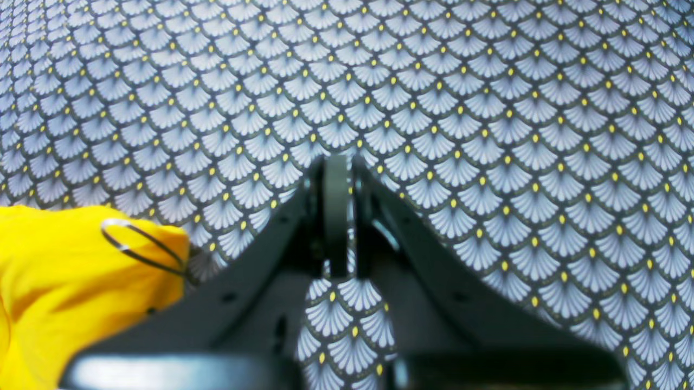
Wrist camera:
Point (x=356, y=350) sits 20.0 centimetres from the camera.
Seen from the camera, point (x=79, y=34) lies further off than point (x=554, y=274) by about 8.4 centimetres.
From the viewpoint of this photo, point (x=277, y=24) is 27.4 centimetres away.
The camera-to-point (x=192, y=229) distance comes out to 22.9 centimetres.
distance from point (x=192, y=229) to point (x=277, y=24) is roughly 19.9 centimetres
